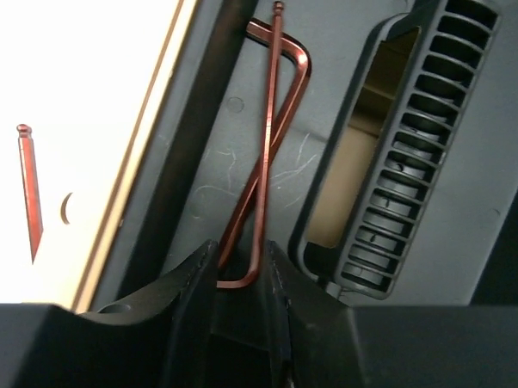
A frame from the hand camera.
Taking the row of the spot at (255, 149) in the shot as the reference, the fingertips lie below it.
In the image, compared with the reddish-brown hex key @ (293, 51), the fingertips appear lower.
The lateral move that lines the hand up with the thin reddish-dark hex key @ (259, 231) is 9 mm right.
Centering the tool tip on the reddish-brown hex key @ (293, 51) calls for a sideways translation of 25 mm right.
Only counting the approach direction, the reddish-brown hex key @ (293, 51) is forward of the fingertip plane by 88 mm.
